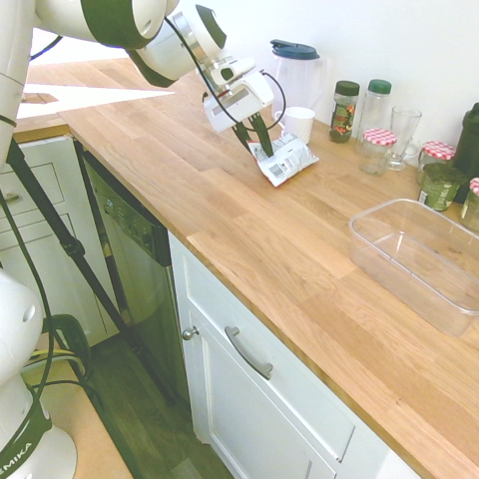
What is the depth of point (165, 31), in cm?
70.3
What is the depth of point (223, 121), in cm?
90.5
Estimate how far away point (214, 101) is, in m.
0.88
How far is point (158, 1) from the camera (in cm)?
52.5
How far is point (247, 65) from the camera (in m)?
0.79
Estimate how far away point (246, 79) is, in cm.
78.2
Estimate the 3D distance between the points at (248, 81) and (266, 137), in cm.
13.0
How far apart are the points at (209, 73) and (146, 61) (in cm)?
15.1
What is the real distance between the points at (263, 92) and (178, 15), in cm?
20.3
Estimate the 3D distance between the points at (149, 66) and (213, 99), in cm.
19.3
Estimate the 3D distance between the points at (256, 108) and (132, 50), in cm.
26.1
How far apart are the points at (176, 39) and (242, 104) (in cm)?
18.1
